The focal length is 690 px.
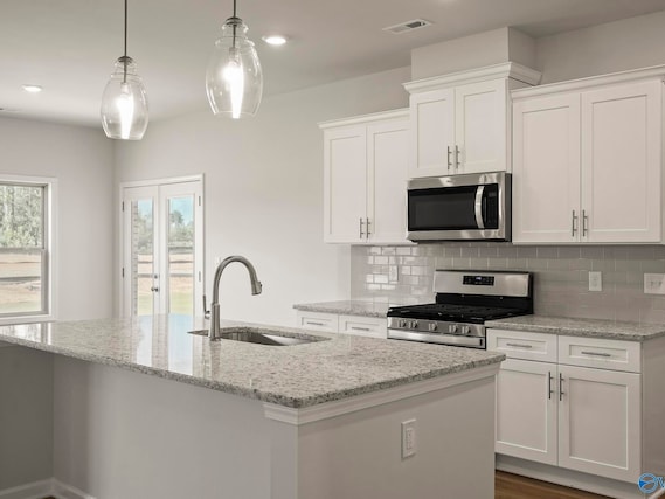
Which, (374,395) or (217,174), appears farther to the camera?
(217,174)

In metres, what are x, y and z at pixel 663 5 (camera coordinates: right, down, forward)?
(1.83, -1.35, 3.84)

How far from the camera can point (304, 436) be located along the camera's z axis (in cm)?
192

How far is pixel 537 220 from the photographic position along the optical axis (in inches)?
160

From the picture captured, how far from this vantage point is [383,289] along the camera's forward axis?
5311 mm

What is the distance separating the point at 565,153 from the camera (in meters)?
3.95

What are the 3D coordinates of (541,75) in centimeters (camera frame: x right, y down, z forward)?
(134, -111, 442)

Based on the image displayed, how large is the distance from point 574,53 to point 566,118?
0.60 metres

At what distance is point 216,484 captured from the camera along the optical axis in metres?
2.61

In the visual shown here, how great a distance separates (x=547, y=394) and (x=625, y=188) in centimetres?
119

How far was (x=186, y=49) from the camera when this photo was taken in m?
4.75

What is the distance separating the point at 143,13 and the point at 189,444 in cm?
255

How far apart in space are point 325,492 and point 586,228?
98.1 inches

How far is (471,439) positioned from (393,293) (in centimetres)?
271

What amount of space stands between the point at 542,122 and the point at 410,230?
3.61 ft

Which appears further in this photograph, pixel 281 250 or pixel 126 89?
pixel 281 250

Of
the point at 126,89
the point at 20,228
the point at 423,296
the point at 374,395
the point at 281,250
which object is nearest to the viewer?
the point at 374,395

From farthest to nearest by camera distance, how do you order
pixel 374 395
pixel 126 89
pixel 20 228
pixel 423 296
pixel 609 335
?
pixel 20 228
pixel 423 296
pixel 609 335
pixel 126 89
pixel 374 395

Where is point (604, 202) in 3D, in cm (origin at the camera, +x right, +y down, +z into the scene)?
(149, -26, 380)

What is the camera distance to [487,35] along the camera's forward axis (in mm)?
4301

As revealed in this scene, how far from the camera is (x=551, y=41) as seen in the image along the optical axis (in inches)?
173

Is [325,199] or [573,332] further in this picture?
[325,199]

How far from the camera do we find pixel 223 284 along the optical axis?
657cm
